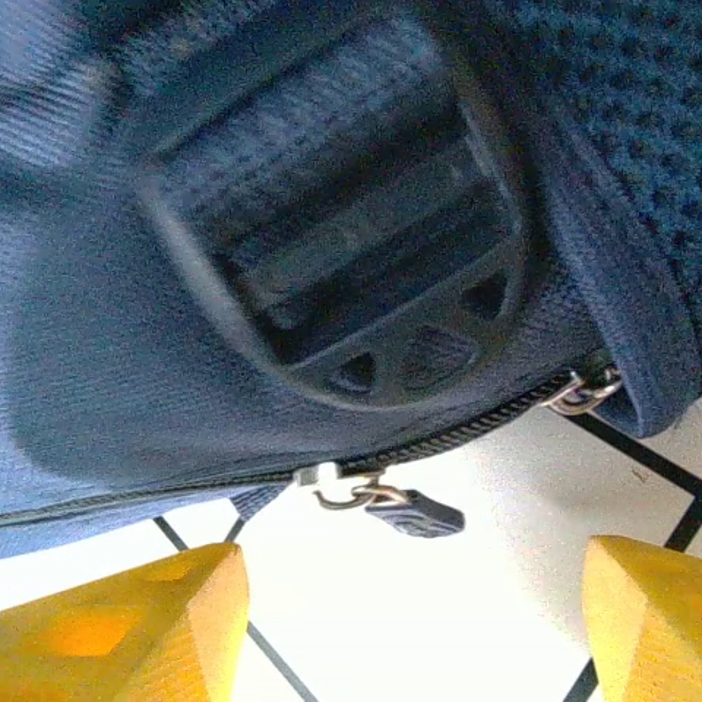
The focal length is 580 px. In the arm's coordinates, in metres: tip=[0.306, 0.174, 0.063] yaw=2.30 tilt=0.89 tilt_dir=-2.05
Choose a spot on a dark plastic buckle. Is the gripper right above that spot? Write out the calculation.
Dark plastic buckle: at (341, 249)
Going straight down, the gripper lands at: (501, 567)
Error right in the picture ≈ 0.014 m (measured in the arm's xy plane; from this camera angle, the point appears left of the landing spot)
Error up in the picture ≈ 0.031 m
Picture right, in the arm's axes = (cos(yaw), sin(yaw)) = (cos(2.30), sin(2.30)) = (-0.666, 0.746)
Picture up, in the arm's axes = (-sin(yaw), cos(yaw)) = (-0.746, -0.666)
Move = error right × picture right + error up × picture up = 0.014 × (-0.666, 0.746) + 0.031 × (-0.746, -0.666) = (-0.032, -0.010) m
Target = tip + move = (0.306, 0.174) + (-0.032, -0.010) = (0.274, 0.164) m
Length of the move = √((-0.032)² + (-0.010)²) = 0.034 m
Lined up (within 0.02 m)? 0.034 ≥ 0.02, so no
